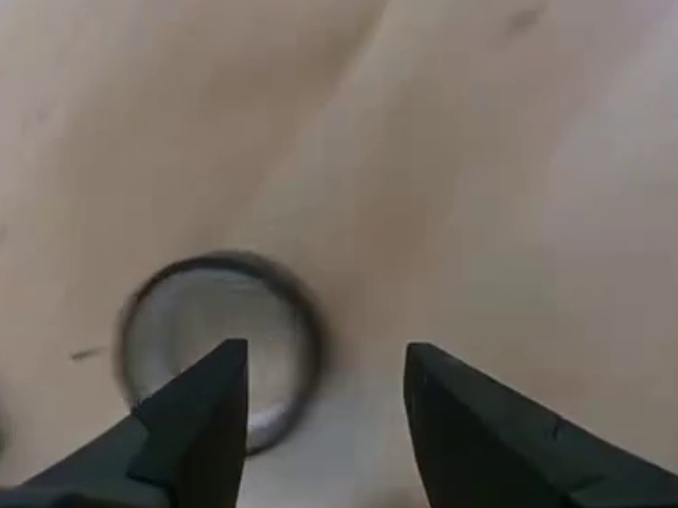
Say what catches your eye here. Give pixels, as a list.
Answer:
- small round metal ring (311,340)

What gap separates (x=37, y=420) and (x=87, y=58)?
0.084m

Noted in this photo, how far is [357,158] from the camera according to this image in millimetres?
115

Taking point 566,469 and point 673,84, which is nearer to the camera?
point 566,469

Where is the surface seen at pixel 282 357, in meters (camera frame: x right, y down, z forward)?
(-0.012, 0.022, 0.123)

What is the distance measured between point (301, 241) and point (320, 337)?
0.020m

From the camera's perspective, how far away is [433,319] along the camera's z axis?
4.67 inches

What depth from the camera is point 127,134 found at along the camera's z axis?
0.119 meters

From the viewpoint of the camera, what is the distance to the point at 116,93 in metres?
0.118

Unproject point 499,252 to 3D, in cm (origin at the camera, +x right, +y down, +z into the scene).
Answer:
(3.0, 0.0, 11.6)

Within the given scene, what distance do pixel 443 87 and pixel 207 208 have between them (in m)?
0.052

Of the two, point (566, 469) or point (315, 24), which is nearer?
point (566, 469)

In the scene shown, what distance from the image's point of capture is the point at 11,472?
13.4cm

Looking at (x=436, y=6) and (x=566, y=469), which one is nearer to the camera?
(x=566, y=469)

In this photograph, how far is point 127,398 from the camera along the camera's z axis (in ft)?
0.418

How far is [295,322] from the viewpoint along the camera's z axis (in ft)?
0.398

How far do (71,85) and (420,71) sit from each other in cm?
7.2

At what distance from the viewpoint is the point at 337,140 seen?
11.5 centimetres
